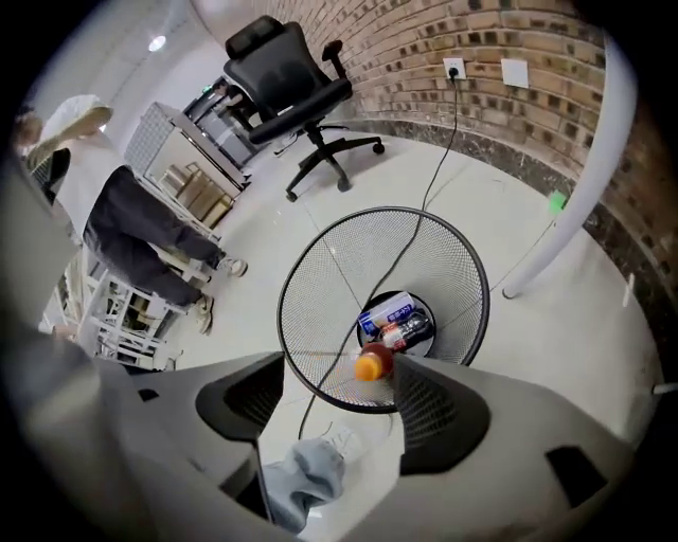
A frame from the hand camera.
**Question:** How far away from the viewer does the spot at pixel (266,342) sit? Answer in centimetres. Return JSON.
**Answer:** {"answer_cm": 52.9}

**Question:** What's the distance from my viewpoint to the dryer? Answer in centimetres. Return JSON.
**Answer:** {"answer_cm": null}

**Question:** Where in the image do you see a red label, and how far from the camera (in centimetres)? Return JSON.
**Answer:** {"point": [412, 331], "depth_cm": 32.0}

